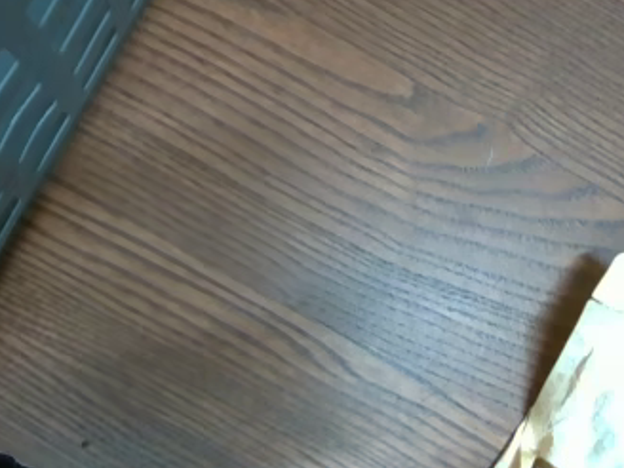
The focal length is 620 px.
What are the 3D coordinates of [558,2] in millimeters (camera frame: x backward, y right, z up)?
(-306, 121, 113)

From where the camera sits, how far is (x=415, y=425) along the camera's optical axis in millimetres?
283

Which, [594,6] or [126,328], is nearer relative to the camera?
[126,328]

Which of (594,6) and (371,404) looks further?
(594,6)

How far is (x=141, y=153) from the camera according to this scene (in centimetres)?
28.6

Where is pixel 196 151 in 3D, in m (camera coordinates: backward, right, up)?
(-0.288, -0.053, 0.037)

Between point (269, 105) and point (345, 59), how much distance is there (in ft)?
0.138

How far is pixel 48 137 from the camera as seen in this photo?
248 millimetres

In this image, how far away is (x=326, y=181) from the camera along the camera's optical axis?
0.953 ft

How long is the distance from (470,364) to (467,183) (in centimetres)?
8.6

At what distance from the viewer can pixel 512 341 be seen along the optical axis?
290 millimetres

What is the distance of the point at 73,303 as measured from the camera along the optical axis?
0.912ft

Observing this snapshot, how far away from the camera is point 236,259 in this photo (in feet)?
0.934

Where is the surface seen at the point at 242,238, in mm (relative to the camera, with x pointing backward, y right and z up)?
(-286, -32, -3)

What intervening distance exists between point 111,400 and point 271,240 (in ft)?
0.334

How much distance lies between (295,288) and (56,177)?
119mm

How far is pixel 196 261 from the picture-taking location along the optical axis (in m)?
0.283

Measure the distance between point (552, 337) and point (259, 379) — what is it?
14.1 cm

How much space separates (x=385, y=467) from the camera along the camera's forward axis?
0.281 m

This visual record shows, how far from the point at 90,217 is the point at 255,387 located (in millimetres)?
107
